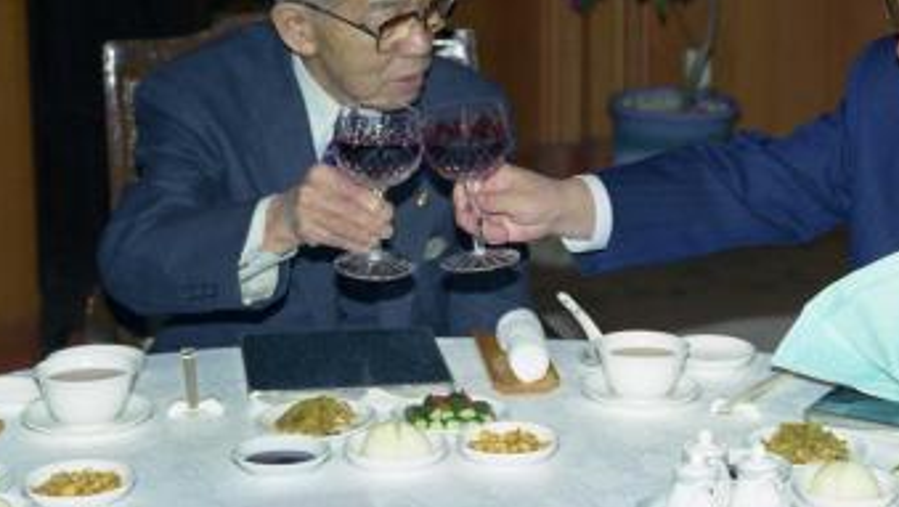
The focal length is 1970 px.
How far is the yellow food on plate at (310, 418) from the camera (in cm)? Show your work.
Edges: (278, 415), (358, 415)
Real size ~ 9.5 cm
Size in pixels = 358 - 278 = 80 px
Depth = focal length * real size / size in pixels = 1970 * 9.5 / 80 = 233.9 cm
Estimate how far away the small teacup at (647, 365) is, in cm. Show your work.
Edges: (596, 350), (687, 350)
Real size ~ 11.2 cm
Size in pixels = 687 - 596 = 91 px
Depth = focal length * real size / size in pixels = 1970 * 11.2 / 91 = 242.5 cm
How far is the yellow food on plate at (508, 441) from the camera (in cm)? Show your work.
Edges: (467, 443), (549, 443)
Real size ~ 9.6 cm
Size in pixels = 549 - 467 = 82 px
Depth = focal length * real size / size in pixels = 1970 * 9.6 / 82 = 230.6 cm
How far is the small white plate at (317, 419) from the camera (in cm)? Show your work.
Edges: (262, 416), (372, 416)
Real size ~ 13.2 cm
Size in pixels = 372 - 262 = 110 px
Depth = focal length * real size / size in pixels = 1970 * 13.2 / 110 = 236.4 cm
